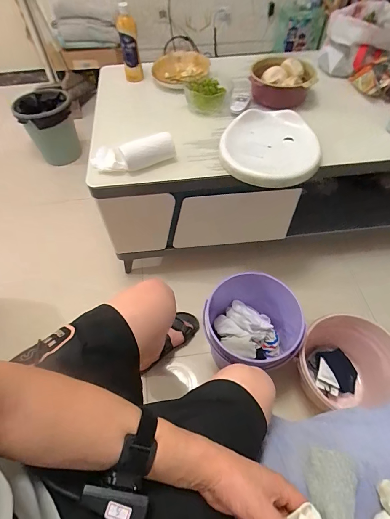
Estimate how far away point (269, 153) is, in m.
0.799
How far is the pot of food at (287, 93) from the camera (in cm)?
98.5
